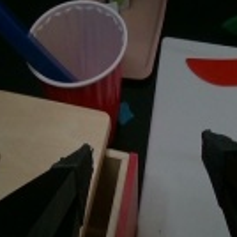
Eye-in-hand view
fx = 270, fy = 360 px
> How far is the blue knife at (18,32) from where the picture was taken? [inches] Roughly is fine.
about 8 in
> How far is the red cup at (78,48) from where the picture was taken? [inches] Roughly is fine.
about 11 in
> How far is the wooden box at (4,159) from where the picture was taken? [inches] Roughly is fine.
about 7 in
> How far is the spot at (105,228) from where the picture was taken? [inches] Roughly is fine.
about 10 in
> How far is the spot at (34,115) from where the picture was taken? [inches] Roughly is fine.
about 8 in
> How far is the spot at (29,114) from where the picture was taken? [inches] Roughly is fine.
about 8 in
